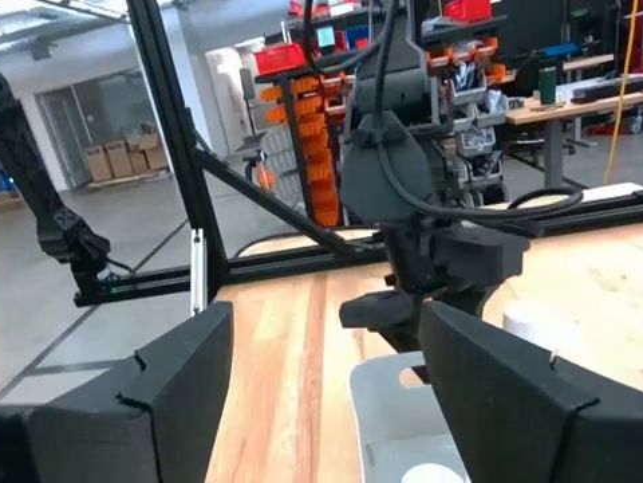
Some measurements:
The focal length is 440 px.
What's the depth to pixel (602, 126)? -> 400.8 centimeters
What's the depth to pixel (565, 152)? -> 380.4 centimeters
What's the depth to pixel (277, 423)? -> 40.8 centimeters
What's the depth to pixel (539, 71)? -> 222.5 centimeters
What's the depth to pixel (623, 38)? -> 379.6 centimeters
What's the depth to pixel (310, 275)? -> 70.5 centimeters
